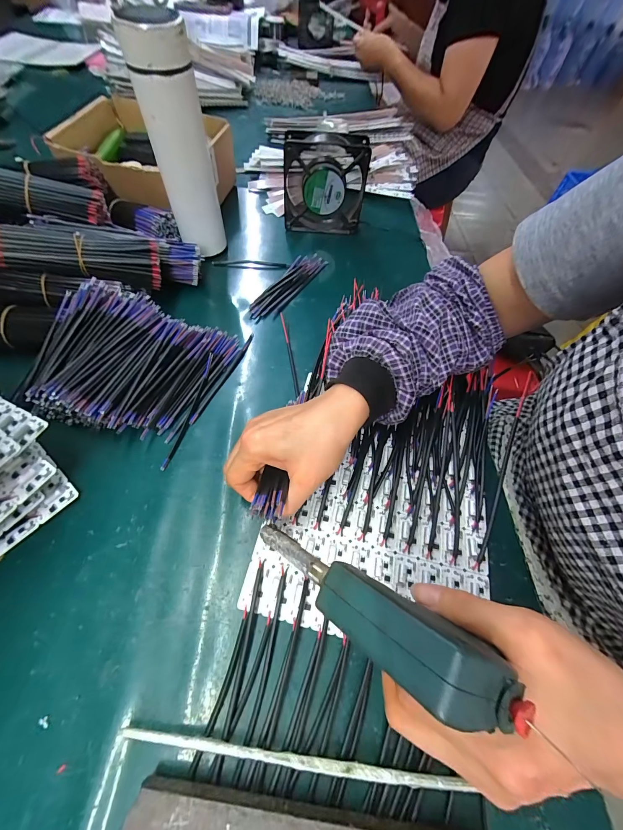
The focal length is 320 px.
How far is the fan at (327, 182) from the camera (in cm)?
48.5
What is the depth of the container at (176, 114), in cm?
38.6
